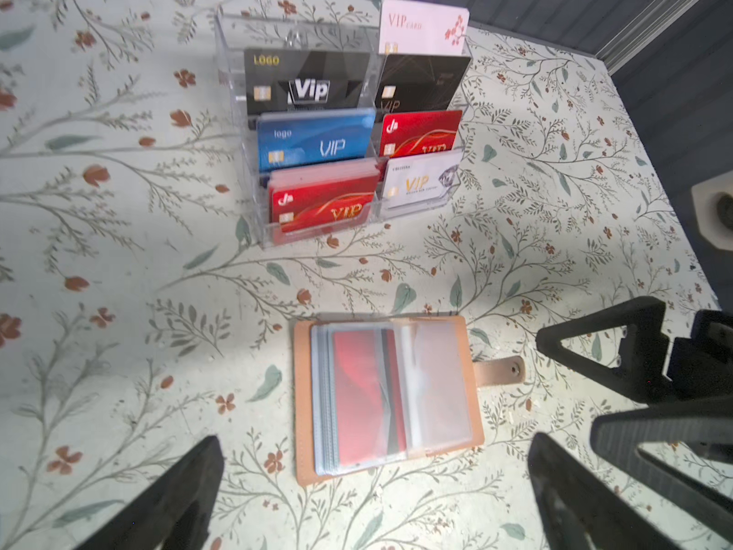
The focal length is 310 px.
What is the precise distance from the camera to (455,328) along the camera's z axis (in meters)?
0.284

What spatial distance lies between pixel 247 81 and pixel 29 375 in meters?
0.206

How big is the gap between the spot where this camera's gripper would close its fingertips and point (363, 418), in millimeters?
139

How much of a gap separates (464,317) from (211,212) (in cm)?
24.1

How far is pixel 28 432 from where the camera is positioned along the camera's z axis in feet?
0.576

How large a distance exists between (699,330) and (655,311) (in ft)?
0.075

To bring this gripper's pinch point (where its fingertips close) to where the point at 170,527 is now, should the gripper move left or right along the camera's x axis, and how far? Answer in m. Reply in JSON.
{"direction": "left", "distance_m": 0.047}

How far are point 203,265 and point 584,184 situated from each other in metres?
0.501

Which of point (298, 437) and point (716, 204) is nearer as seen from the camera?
point (716, 204)

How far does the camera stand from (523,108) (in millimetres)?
442

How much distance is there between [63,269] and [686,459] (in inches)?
24.65

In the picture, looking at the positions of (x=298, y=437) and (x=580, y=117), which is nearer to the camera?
(x=298, y=437)

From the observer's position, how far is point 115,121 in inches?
9.40

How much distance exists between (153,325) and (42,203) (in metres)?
0.103

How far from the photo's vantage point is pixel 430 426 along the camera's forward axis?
9.59 inches

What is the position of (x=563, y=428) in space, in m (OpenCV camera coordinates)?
(0.199, 0.145, 0.306)

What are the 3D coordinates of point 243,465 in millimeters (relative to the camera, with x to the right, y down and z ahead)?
(-81, 118, 206)

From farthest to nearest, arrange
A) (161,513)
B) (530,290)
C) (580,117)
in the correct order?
(580,117) → (530,290) → (161,513)

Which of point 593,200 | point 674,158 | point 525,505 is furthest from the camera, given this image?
point 674,158

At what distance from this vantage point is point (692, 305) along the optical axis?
45.3cm

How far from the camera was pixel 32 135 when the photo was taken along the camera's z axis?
217 millimetres

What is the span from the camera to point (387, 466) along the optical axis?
239mm

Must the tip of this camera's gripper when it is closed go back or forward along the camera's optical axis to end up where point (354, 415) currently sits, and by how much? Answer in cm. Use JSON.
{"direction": "forward", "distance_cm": 13.0}

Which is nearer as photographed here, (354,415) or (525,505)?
(354,415)

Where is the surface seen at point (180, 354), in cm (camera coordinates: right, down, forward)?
(-12.5, 5.0, 21.1)

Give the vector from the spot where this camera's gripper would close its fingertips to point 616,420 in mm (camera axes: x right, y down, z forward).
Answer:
(98, 3, 26)

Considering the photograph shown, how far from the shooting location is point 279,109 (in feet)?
0.720
